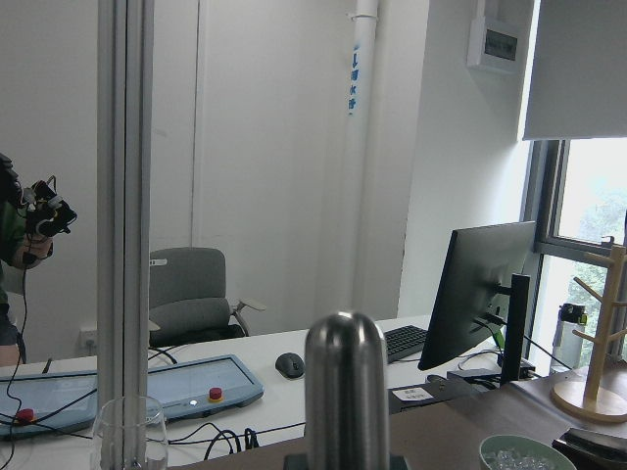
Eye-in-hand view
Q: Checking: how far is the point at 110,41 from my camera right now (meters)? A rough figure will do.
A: Around 0.56 m.
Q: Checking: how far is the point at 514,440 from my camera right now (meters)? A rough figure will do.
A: Around 0.72 m.
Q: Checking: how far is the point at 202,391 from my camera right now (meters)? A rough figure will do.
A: Around 1.06 m.
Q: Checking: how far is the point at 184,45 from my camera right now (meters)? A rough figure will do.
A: Around 2.40 m.
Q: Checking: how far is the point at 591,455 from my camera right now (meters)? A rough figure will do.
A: Around 0.74 m.
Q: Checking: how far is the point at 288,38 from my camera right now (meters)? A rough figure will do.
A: Around 2.67 m.
